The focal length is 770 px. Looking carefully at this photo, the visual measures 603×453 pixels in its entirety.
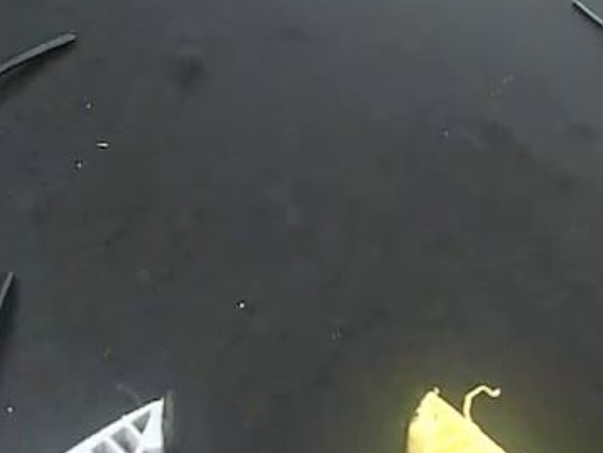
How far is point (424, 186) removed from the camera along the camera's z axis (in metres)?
0.30

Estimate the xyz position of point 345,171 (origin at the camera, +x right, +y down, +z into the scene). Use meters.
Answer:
(0.017, -0.021, 0.299)

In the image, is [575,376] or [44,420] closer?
[44,420]

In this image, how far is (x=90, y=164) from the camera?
267 mm

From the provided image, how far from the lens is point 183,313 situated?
0.785 feet

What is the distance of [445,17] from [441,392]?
0.20 m

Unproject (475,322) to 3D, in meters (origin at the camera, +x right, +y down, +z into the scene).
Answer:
(0.060, 0.033, 0.268)

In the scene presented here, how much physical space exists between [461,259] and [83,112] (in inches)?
5.87

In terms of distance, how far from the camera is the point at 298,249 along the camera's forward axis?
268 millimetres

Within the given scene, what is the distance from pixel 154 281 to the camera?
0.24 meters

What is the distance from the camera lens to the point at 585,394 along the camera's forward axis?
26.0 centimetres

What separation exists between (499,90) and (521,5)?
0.07 meters

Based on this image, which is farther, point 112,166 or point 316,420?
point 112,166

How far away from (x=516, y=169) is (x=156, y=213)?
0.497ft

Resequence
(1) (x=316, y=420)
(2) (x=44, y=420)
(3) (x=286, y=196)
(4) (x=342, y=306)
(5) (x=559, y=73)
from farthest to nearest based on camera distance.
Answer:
(5) (x=559, y=73) > (3) (x=286, y=196) > (4) (x=342, y=306) > (1) (x=316, y=420) > (2) (x=44, y=420)

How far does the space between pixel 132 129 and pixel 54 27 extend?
6.2cm

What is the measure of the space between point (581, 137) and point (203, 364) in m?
0.21

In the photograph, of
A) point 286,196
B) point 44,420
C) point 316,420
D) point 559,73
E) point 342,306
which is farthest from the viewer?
point 559,73

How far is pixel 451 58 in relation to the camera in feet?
1.19

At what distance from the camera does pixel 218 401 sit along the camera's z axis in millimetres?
223

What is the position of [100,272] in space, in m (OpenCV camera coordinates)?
(-0.064, 0.015, 0.240)

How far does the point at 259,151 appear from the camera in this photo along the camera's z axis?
29.3 centimetres
